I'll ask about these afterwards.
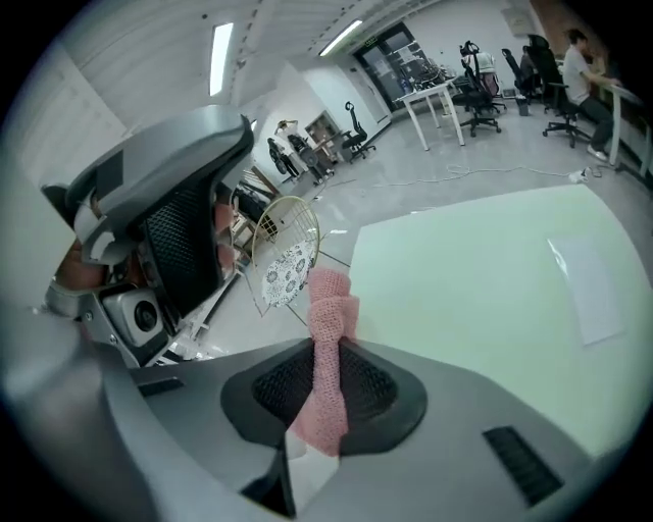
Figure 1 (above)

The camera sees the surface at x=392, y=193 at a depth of 1.47 m.
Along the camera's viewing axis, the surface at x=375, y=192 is 1.70 m out.
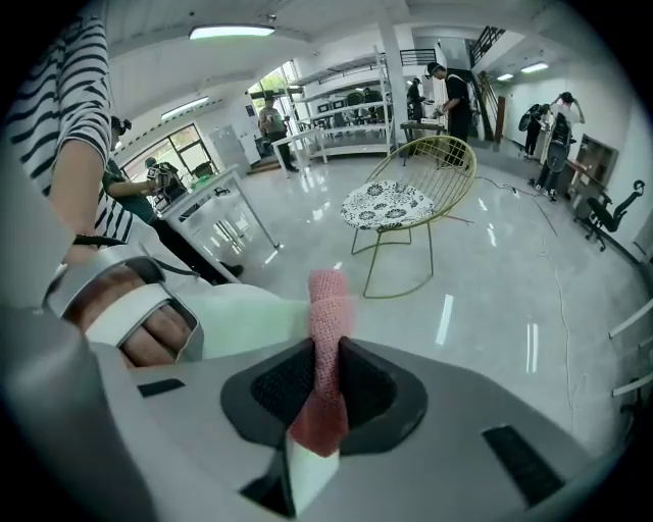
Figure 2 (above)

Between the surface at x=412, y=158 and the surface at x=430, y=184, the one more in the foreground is the surface at x=430, y=184.
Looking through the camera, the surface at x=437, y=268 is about 0.88 m away.
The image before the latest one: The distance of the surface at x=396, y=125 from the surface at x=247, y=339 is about 5.47 m.
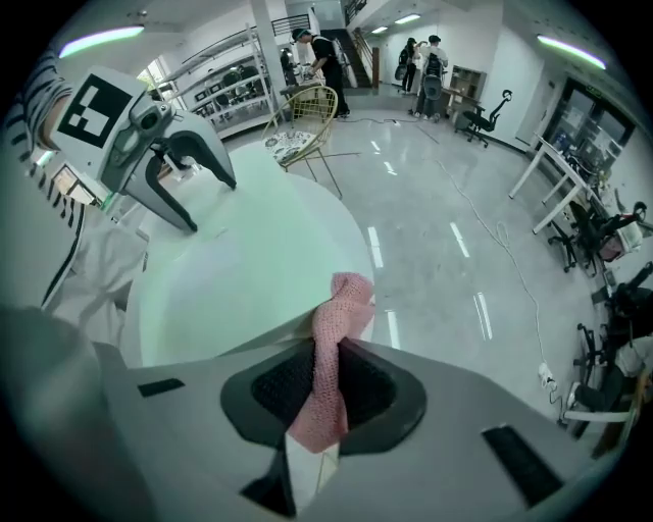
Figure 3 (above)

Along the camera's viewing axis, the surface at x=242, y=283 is 0.11 m out.
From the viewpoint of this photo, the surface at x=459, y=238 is 0.87 m away.
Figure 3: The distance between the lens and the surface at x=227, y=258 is 0.12 m.
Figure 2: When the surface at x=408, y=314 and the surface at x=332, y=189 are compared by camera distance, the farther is the surface at x=332, y=189.
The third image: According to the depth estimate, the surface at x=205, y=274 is 0.12 m from the camera.
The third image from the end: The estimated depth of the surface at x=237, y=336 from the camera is 1.65 m.
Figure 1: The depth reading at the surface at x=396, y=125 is 3.09 m.
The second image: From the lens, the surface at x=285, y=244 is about 1.42 m away.
